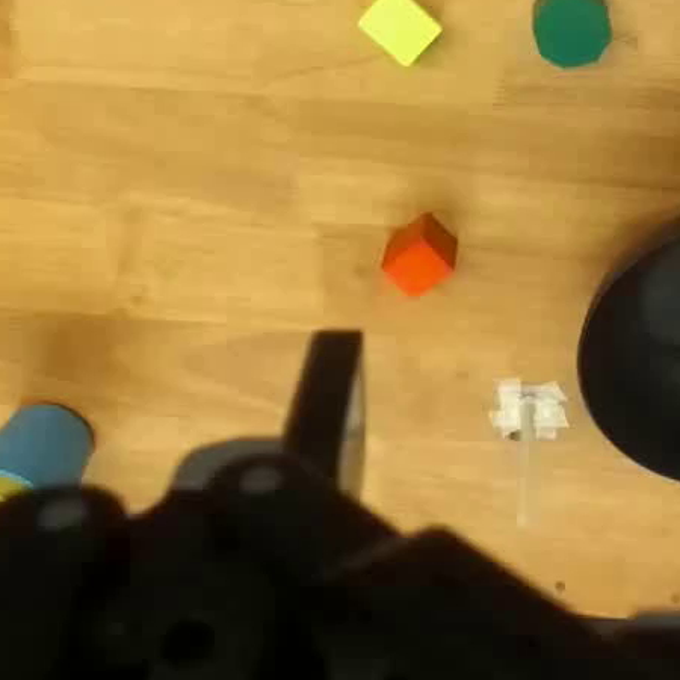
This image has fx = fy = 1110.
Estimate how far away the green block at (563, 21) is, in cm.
53.3
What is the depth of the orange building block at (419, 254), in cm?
63.2
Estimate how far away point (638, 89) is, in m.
0.60
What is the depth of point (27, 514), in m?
0.11
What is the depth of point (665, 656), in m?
0.09
